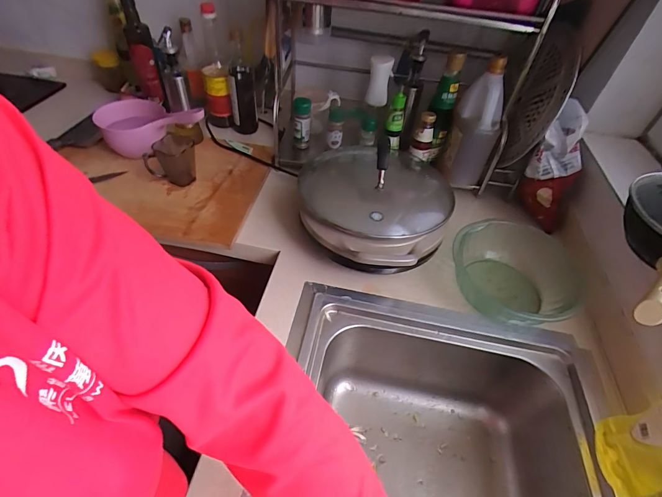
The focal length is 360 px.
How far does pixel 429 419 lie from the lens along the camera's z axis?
69.0cm

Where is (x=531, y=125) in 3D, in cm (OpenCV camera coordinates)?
(39.1, -24.0, 69.7)

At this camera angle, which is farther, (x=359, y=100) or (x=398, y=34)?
(x=359, y=100)

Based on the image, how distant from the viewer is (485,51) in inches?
33.21

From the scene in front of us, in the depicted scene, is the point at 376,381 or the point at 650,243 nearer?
the point at 650,243

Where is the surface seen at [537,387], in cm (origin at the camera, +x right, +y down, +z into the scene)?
(33.8, 22.8, 58.6)

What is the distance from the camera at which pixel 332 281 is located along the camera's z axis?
66.2 centimetres

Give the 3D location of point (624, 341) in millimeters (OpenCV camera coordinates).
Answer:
(476, 151, 581)

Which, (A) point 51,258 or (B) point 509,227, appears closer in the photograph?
(A) point 51,258

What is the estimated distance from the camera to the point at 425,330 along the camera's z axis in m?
0.603

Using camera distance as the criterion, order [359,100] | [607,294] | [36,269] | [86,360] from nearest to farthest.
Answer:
1. [36,269]
2. [86,360]
3. [607,294]
4. [359,100]

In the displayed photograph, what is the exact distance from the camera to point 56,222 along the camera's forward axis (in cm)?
16.1

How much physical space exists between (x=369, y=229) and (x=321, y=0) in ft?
1.442

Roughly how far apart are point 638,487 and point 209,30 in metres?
1.207

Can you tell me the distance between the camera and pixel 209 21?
89.9cm

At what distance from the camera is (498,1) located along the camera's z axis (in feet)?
2.318

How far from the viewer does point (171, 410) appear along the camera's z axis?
0.673ft

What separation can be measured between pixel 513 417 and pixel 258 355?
0.604 m

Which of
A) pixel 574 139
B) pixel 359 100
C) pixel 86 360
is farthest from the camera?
pixel 359 100

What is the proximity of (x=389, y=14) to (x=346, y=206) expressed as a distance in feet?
1.301

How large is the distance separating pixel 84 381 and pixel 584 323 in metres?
0.703

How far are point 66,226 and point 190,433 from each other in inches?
5.51

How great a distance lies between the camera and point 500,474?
24.70 inches
